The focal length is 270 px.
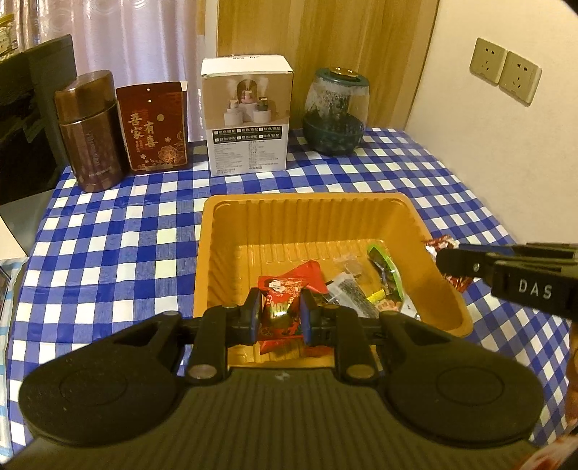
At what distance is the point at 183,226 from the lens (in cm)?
36.5

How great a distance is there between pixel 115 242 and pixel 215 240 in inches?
6.51

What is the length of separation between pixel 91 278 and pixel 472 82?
786 mm

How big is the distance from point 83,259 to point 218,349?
1.133 feet

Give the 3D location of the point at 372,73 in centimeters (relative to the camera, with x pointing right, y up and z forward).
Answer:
(21.0, 36.0, 52.5)

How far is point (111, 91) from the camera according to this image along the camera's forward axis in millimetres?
328

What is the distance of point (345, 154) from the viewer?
52.5 centimetres

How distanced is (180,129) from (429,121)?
1.935 ft

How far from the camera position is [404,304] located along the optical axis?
11.17 inches

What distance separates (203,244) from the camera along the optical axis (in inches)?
10.62

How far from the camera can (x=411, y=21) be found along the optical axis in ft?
1.420

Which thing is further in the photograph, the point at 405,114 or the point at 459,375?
the point at 405,114

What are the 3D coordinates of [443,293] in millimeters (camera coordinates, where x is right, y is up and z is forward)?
(182, -72, 259)

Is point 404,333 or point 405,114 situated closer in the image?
point 404,333

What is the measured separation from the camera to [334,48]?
0.459 m

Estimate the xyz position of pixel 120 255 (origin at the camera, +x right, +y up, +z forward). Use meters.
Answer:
(-0.217, -0.035, 0.314)

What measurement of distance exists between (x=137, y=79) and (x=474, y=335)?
1502mm

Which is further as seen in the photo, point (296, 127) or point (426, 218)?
point (296, 127)

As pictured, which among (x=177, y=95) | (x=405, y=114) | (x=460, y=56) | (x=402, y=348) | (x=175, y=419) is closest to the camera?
(x=175, y=419)

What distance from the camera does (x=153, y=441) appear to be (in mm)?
35

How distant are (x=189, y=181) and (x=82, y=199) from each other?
204 mm

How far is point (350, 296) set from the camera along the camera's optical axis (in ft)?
0.925

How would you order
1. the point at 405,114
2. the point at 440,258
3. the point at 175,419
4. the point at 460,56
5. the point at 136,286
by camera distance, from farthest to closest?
the point at 405,114 → the point at 460,56 → the point at 136,286 → the point at 440,258 → the point at 175,419
